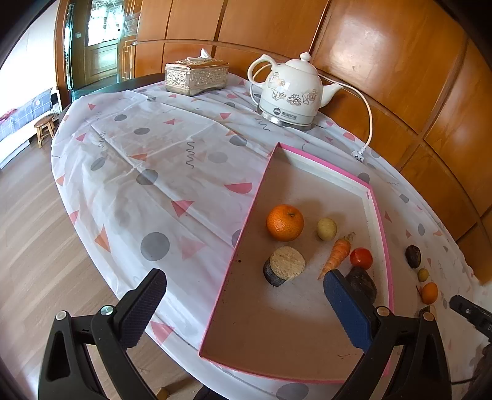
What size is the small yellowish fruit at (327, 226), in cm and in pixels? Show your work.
Actual span ≈ 2.7 cm
Endpoints: (327, 217), (327, 241)
Span in the image = 241 - 217 = 24 px
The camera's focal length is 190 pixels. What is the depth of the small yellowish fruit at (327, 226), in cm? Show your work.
Distance from the camera = focal length × actual span / span in the image = 190 × 2.7 / 24 = 21.4 cm
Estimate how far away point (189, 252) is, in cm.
17.4
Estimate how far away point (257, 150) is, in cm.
30.8
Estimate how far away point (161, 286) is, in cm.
9.7
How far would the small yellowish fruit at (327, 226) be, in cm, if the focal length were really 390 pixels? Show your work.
Distance from the camera = focal length × actual span / span in the image = 390 × 2.7 / 24 = 43.9 cm
